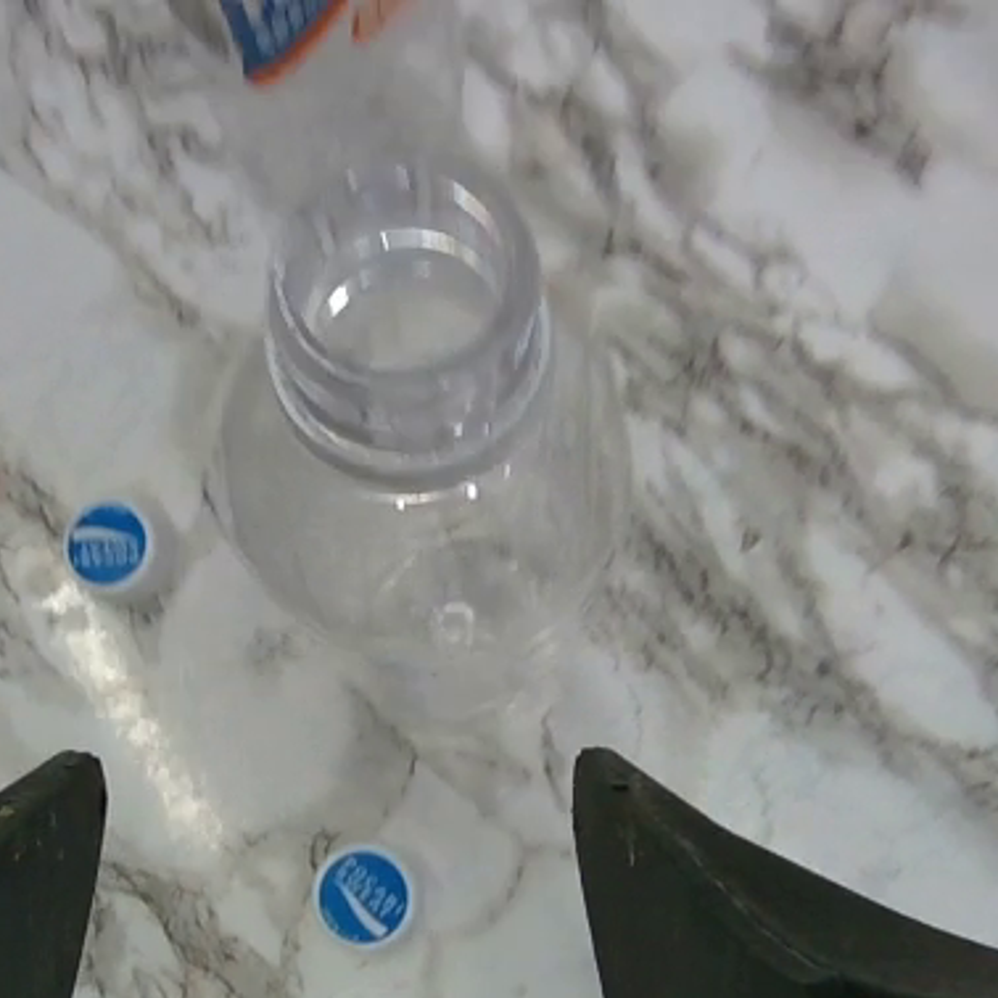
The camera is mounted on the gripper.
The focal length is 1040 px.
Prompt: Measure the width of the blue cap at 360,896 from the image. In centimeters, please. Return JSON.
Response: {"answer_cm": 3}

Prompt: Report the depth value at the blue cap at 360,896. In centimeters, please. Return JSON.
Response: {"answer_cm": 28}

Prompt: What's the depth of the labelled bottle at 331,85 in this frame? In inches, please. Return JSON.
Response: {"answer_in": 10}

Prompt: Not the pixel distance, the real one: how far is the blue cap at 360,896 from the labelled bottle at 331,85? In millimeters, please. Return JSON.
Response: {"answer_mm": 206}

